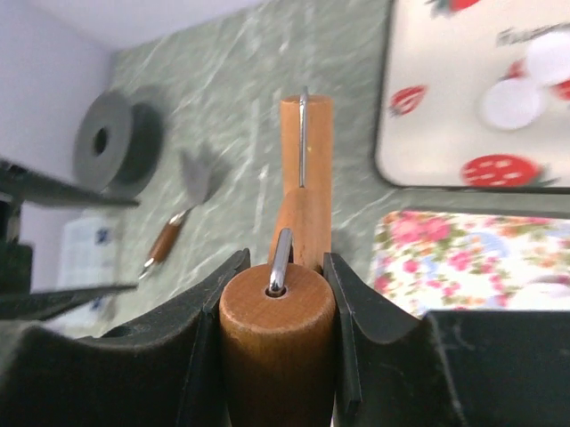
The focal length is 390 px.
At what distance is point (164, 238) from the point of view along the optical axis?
2.096 feet

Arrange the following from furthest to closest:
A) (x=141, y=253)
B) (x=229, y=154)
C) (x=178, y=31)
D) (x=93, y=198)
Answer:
(x=178, y=31) > (x=141, y=253) > (x=229, y=154) > (x=93, y=198)

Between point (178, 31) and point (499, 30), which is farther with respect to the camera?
point (178, 31)

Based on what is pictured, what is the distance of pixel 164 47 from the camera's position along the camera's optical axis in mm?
769

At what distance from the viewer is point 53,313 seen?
26.5 centimetres

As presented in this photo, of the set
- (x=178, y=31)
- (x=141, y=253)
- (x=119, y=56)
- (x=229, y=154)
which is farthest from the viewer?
(x=119, y=56)

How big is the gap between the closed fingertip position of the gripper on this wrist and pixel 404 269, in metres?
0.291

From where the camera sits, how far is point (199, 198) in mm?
629

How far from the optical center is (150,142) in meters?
0.741

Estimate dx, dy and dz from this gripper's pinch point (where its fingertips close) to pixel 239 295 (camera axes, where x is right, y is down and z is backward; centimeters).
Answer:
(-1.3, 0.4, 4.7)

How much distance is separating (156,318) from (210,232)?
524mm

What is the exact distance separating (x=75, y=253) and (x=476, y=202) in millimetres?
714

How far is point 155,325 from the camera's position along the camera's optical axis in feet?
0.260

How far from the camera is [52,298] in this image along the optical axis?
0.830 feet

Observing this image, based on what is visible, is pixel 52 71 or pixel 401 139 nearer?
pixel 401 139

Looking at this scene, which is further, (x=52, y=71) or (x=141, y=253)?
(x=52, y=71)

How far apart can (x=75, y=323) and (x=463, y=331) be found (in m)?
0.874

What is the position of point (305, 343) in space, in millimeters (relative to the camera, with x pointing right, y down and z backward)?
(5, 31, -93)

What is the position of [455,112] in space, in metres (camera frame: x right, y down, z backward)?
(0.181, -0.107, -0.400)

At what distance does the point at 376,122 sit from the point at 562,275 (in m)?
0.250

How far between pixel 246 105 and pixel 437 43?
11.49 inches

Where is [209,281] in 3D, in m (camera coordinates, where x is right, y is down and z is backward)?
(-0.021, 0.019, -0.111)

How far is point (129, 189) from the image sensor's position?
755 mm

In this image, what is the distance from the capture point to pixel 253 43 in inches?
24.18

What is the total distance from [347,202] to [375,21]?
0.235 metres

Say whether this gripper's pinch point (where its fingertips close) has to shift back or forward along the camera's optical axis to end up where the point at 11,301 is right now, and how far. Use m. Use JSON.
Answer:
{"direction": "forward", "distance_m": 0.089}

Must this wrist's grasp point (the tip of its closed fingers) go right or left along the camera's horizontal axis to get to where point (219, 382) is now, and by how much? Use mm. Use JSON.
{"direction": "left", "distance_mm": 18}
